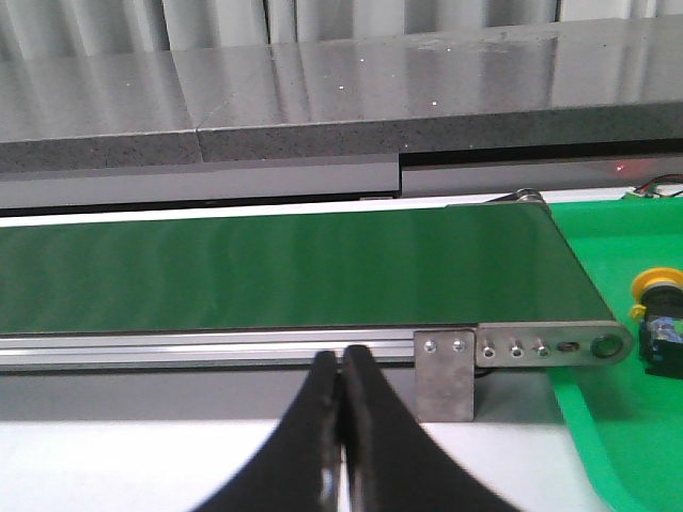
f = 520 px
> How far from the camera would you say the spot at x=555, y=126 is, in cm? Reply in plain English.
The estimated depth of the spot at x=555, y=126 from the camera is 51.0 centimetres.
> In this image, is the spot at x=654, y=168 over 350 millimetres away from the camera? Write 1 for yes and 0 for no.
1
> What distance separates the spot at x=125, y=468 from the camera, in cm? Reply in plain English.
The depth of the spot at x=125, y=468 is 30.9 centimetres.
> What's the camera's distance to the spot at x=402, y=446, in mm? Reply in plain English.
Along the camera's viewing axis, the spot at x=402, y=446 is 76 millimetres out.
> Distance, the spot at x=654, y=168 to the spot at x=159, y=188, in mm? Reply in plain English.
The spot at x=654, y=168 and the spot at x=159, y=188 sit about 528 millimetres from each other.
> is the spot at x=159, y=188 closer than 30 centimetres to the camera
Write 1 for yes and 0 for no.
0
